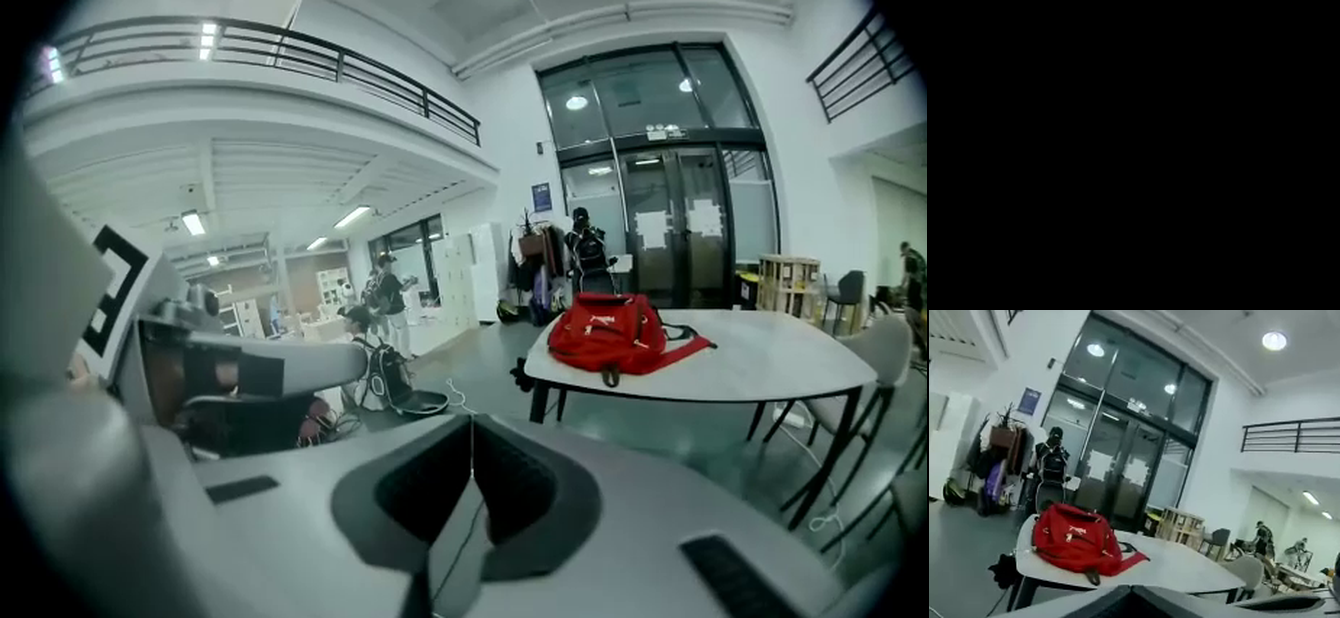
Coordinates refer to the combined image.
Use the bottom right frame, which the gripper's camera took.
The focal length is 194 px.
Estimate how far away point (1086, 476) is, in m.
3.850
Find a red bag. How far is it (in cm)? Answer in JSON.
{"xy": [1079, 541], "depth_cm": 72.4}
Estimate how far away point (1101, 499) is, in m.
4.055
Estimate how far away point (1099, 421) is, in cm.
376.2
